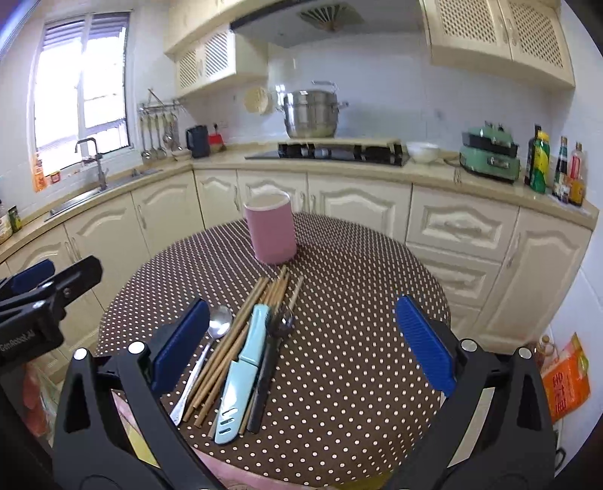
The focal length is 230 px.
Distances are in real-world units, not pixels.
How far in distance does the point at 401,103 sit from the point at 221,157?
113.2 centimetres

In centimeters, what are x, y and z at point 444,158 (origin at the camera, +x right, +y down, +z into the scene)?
(73.5, -38.2, 100.4)

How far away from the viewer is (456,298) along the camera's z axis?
75.8 cm

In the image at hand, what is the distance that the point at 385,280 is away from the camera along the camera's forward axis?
0.35 metres

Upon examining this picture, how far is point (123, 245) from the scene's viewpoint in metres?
0.96

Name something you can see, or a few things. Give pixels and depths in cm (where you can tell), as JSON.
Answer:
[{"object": "round polka-dot table", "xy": [358, 339], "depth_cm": 25.3}, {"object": "pink cylindrical holder", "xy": [270, 232], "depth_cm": 38.9}, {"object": "dark utensil", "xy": [271, 354], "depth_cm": 23.1}, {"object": "orange bag", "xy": [565, 381]}, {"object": "light blue sheathed knife", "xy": [243, 366], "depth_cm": 21.1}, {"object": "silver spoon", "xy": [219, 322], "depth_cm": 27.4}]

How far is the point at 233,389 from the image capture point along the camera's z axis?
0.18m

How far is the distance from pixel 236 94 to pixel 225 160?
808mm

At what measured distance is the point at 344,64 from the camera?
1102 mm

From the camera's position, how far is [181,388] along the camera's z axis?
0.610 feet

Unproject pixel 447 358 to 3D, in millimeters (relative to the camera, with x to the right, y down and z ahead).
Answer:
(51, 44, 61)

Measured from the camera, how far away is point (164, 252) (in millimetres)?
463

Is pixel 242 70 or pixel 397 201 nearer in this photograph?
pixel 397 201

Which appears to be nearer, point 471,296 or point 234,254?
point 234,254

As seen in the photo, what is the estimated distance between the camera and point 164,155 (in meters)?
1.57

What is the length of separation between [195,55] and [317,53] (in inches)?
36.54

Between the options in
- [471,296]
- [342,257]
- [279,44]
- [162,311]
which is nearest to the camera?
[162,311]

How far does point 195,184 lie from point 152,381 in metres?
1.46
